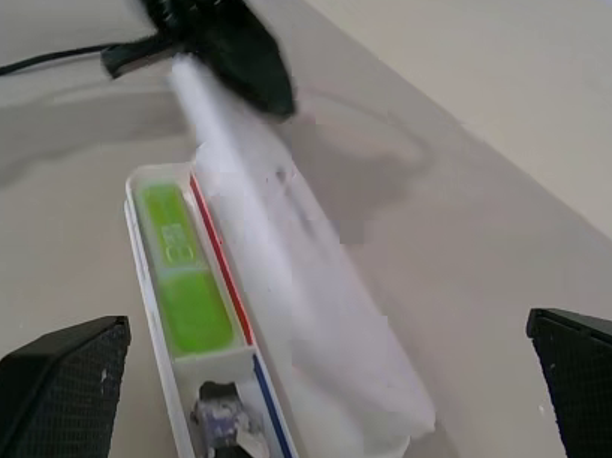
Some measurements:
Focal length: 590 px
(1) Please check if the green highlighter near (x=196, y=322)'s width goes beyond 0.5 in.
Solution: Yep.
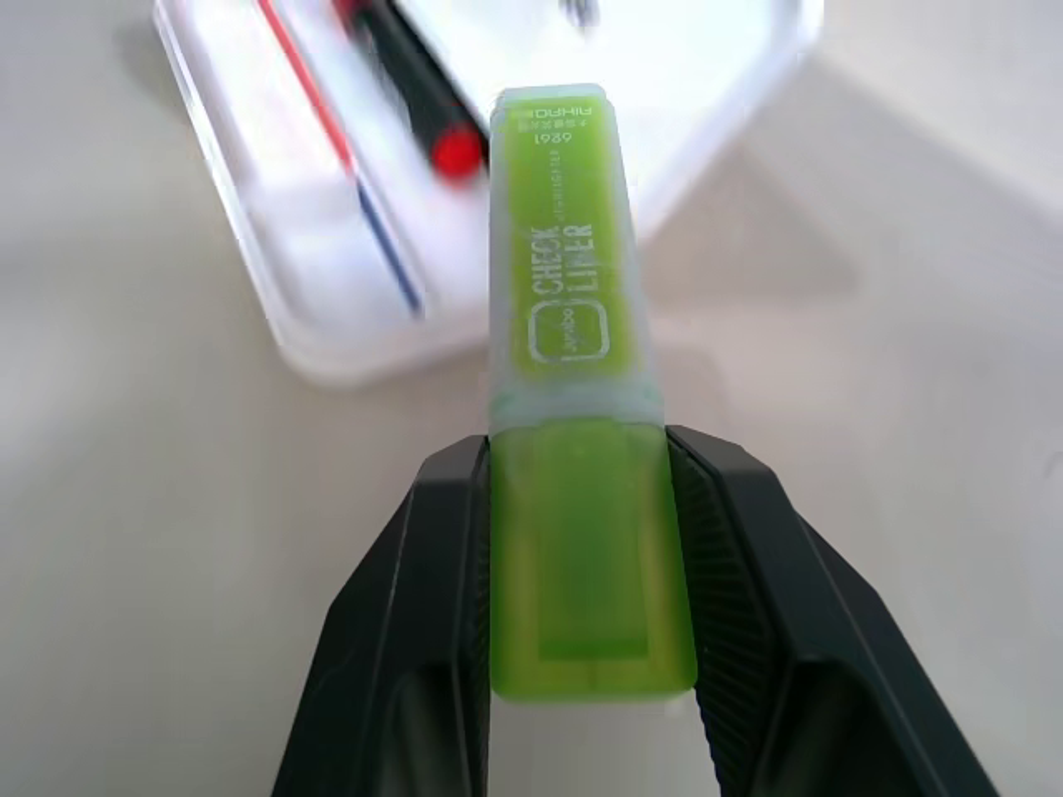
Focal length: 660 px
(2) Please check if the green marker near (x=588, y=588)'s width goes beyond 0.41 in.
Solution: Yep.
